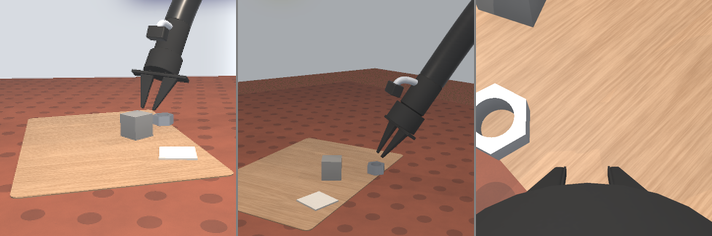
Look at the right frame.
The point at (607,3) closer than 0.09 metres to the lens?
Nope
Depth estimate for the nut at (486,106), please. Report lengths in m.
0.140
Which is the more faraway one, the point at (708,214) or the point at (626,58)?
point at (626,58)
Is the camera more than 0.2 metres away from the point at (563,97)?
Nope
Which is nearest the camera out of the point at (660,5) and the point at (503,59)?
point at (503,59)
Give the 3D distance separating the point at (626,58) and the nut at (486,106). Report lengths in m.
0.089
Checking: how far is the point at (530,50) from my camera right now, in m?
0.165
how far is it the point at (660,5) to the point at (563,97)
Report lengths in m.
0.097
